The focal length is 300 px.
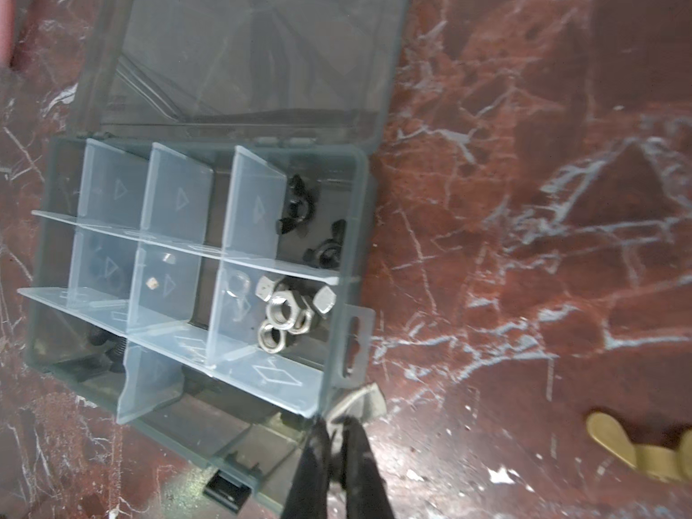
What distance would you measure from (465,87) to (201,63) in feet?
0.73

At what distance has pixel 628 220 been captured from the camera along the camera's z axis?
0.531 ft

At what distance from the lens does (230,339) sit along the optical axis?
195 millimetres

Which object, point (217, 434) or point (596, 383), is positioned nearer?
point (596, 383)

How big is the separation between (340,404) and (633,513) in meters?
0.17

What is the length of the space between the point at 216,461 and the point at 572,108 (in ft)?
0.93

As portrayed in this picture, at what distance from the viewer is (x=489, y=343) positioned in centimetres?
18.1

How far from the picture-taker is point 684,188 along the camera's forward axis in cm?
15.5

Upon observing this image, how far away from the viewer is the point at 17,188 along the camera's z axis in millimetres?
370

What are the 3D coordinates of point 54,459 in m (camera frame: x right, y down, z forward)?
(-0.330, 0.213, 0.326)

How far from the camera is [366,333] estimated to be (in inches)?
6.51

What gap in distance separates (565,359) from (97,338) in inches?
14.76

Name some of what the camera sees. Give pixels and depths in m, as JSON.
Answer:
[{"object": "organizer case", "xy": [354, 254], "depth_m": 0.164}, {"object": "silver wing nut", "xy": [360, 403], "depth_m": 0.099}, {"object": "table", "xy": [519, 132], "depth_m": 0.180}]

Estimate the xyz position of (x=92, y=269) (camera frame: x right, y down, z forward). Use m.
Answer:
(-0.209, 0.008, 0.242)

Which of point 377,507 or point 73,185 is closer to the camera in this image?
point 377,507

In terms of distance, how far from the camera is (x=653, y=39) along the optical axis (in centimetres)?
16.1

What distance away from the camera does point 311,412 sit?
0.514 ft

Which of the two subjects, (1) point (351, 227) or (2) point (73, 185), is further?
(2) point (73, 185)
